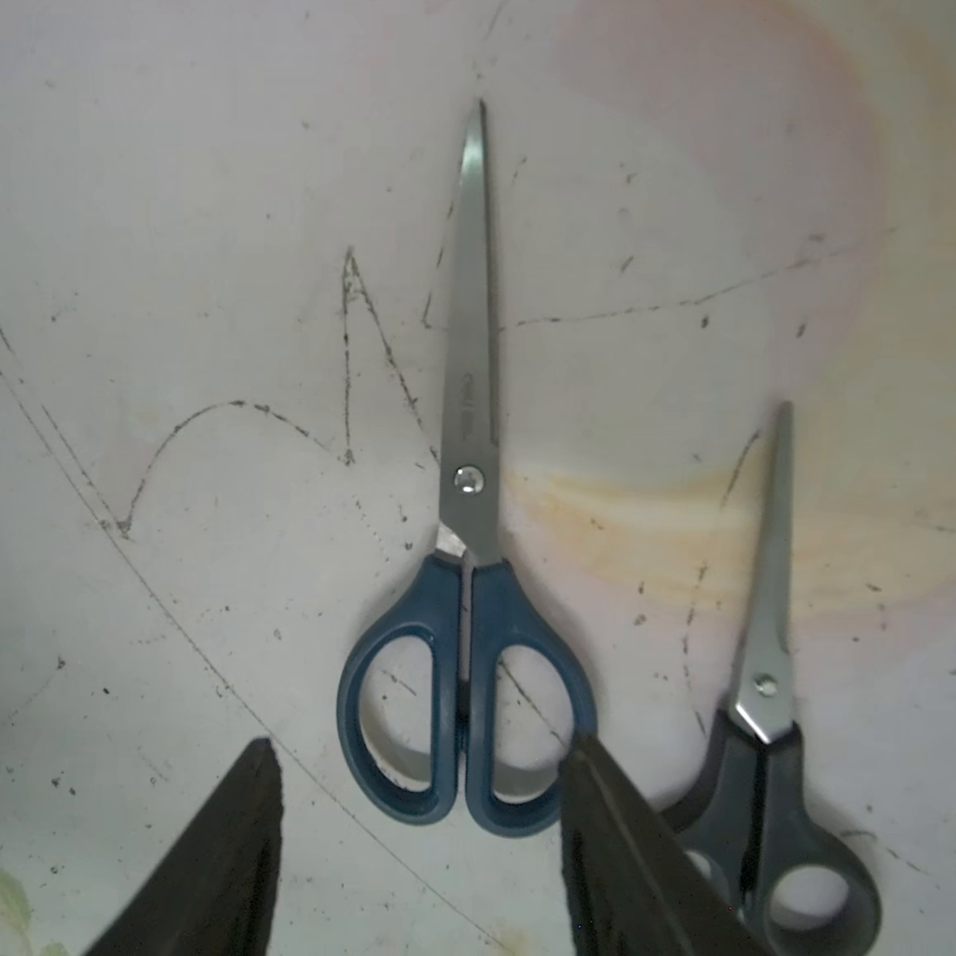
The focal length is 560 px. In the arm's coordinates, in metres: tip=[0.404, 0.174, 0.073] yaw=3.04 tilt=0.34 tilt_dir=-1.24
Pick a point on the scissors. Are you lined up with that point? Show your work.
Scissors: pixel (425, 615)
Going straight down, the gripper lands at: (446, 630)
Error right in the picture ≈ -0.005 m
Error up in the picture ≈ 0.003 m
Picture right, in the arm's axes = (cos(yaw), sin(yaw)) = (cos(3.04), sin(3.04)) = (-0.995, 0.101)
Picture up, in the arm's axes = (-sin(yaw), cos(yaw)) = (-0.101, -0.995)
Move = error right × picture right + error up × picture up = -0.005 × (-0.995, 0.101) + 0.003 × (-0.101, -0.995) = (0.005, -0.003) m
New position = tip + move = (0.404, 0.174) + (0.005, -0.003) = (0.409, 0.171) m
Distance to move = √(0.005² + (-0.003)²) = 0.006 m
Lined up (within 0.02 m)? 0.006 < 0.02, so yes
